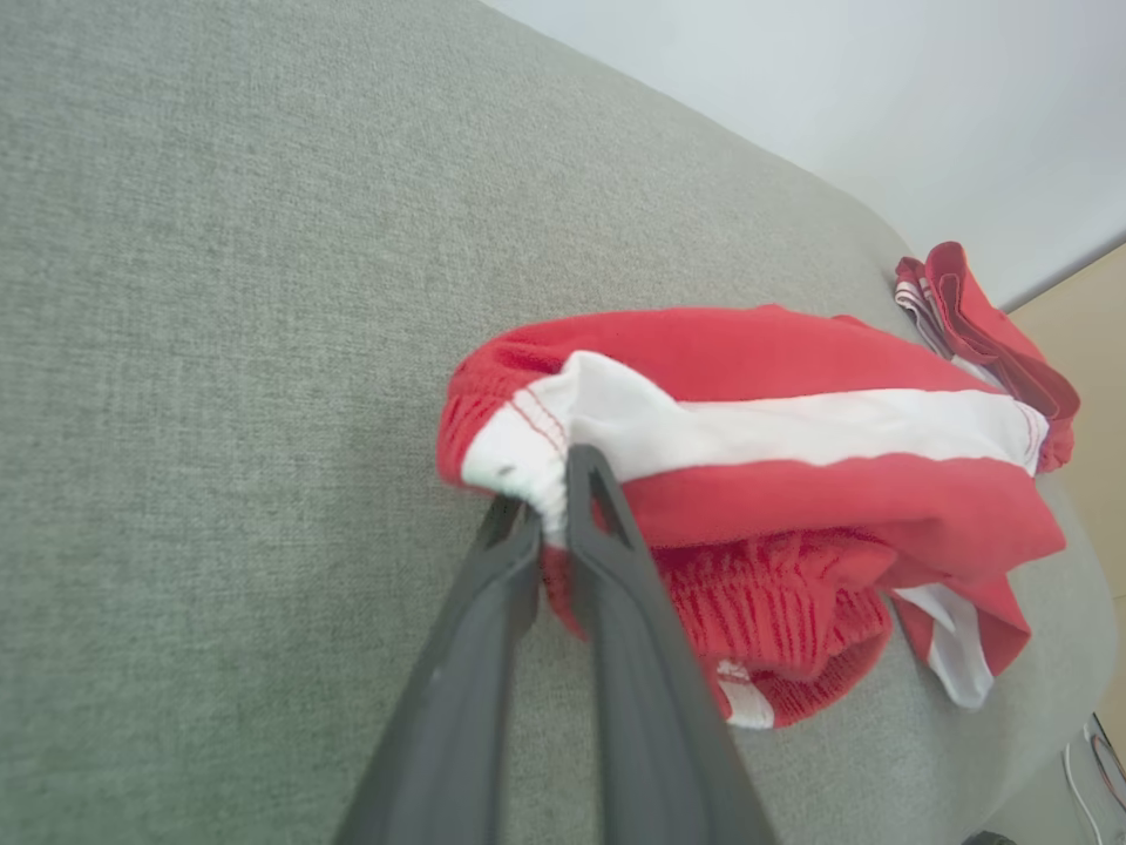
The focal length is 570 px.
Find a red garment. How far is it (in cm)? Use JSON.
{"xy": [983, 338], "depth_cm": 40.0}
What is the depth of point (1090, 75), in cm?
68.9
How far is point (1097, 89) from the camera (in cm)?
71.1
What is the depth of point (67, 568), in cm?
10.4
